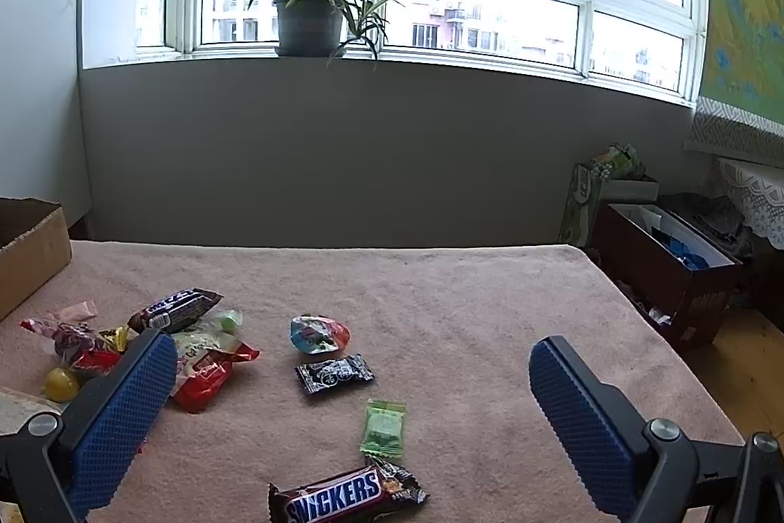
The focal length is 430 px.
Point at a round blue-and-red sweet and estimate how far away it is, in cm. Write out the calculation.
Location: (319, 334)
Edges: (289, 335), (350, 335)
Apparent span = 350 − 289 = 61 px
Real span ≈ 4.6 cm
Depth = focal length × real span / apparent span = 430 × 4.6 / 61 = 32.4 cm
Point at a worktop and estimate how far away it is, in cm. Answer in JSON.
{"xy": [486, 317], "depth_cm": 34.7}
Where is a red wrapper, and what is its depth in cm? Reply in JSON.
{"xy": [209, 373], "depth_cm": 26.1}
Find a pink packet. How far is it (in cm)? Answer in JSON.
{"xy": [74, 311], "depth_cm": 30.9}
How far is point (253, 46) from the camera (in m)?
1.441
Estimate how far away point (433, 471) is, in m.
0.203
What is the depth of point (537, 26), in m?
1.474
